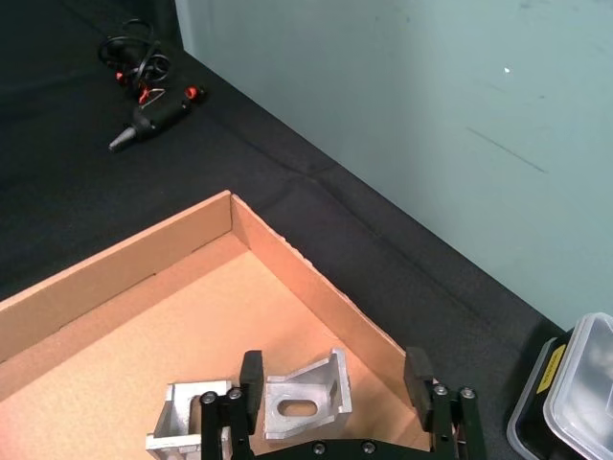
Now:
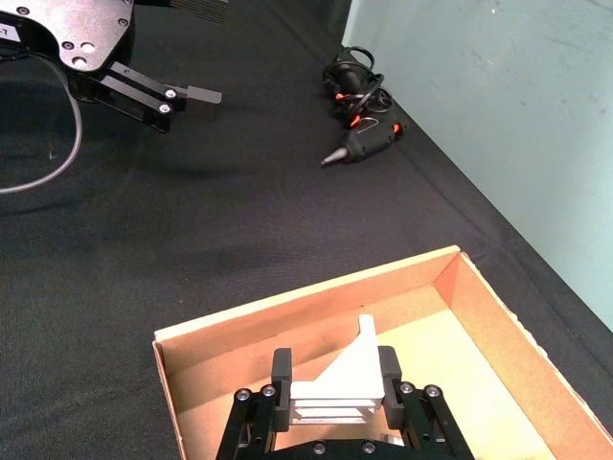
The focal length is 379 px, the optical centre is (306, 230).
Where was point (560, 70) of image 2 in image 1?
out of view
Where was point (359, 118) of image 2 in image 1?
[146, 92]
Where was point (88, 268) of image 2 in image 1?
out of view
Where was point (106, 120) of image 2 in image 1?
out of view
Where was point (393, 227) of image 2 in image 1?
[193, 190]
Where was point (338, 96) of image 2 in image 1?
[118, 75]
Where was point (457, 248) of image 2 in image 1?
[227, 192]
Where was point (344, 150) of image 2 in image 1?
[132, 129]
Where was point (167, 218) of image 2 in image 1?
out of view
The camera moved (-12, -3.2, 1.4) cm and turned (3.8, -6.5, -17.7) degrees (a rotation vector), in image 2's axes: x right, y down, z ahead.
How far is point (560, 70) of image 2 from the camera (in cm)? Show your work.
Same point in image 1: out of view, so can't triangulate
Depth ≈ 52.2 cm
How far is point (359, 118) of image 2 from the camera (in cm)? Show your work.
Same point in image 1: (146, 92)
Lens distortion: small
Without the rotation = (146, 92) rotated by (-3.8, 6.5, 17.7) degrees = (239, 91)
Disparity in x = 239 − 359 = -120 px
Pixels from centre = 239 − 306 = -67 px
Depth = (focal length × move right − pixels from centre × move ahead) / disparity = (379 × (-12) − (-67) × 1.4) / (-120) = (-4548 − (-93.8)) / (-120) = -4454.2 / (-120) = 37.1 cm
